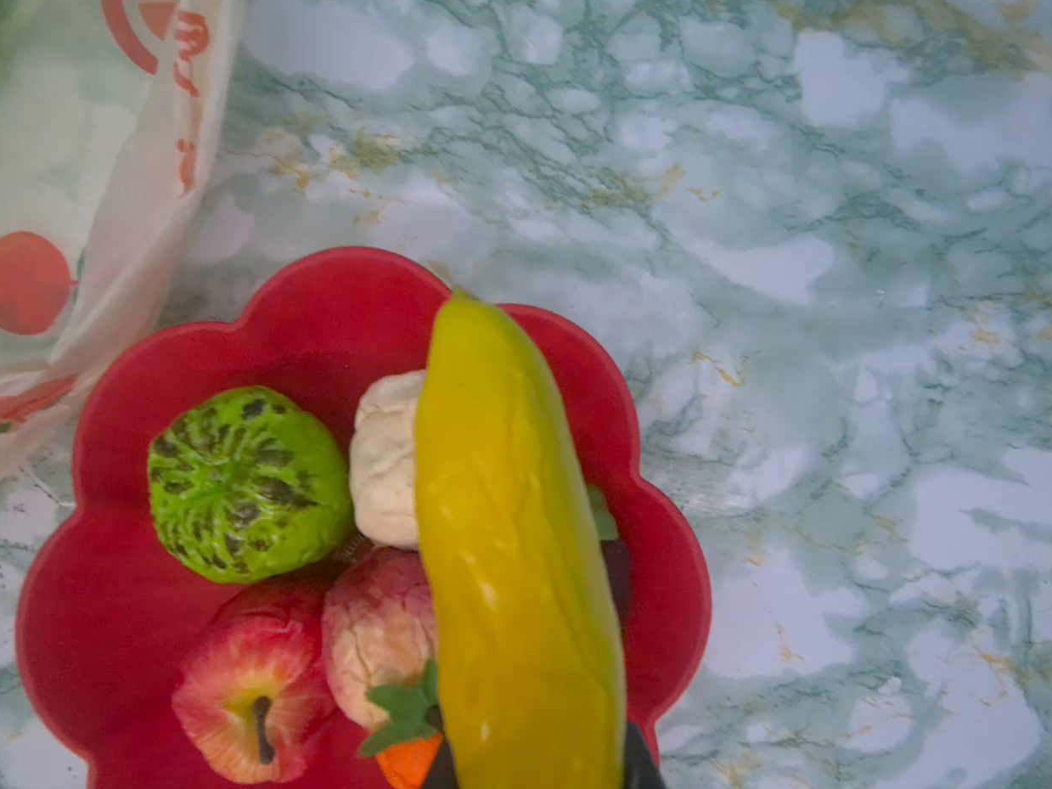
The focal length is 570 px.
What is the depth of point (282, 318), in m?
0.220
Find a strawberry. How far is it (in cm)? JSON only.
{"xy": [376, 632], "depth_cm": 17.2}
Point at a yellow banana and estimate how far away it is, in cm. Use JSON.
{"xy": [514, 553], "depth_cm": 7.4}
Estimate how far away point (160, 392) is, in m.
0.219
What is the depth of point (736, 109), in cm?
26.7
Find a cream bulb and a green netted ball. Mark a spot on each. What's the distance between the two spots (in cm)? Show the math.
Cream bulb: pixel (385, 464), depth ≈ 18.7 cm
Green netted ball: pixel (249, 481), depth ≈ 19.0 cm
Offset across the image ≈ 4.7 cm
Depth offset = 19.0 − 18.7 = 0.3 cm
Straight-line distance = √(offset across the image² + depth offset²) = √(4.7² + 0.3²) = 4.7 cm
